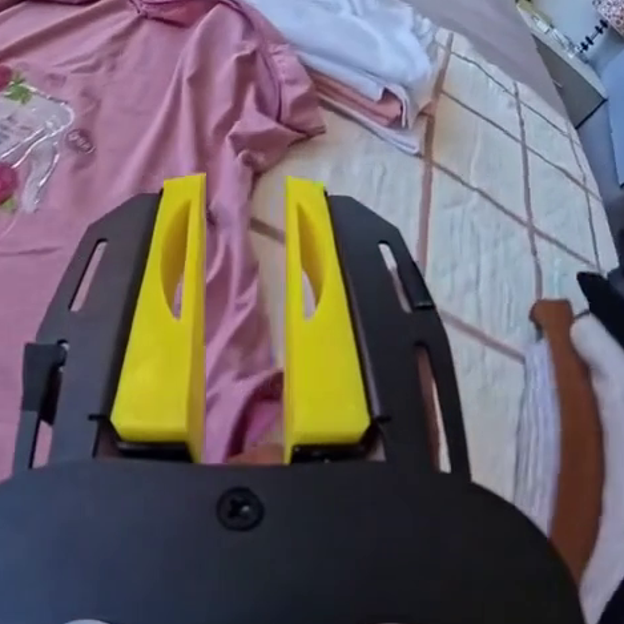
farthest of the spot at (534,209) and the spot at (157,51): the spot at (534,209)
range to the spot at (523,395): 19.0 inches
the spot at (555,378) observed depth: 17.1 inches
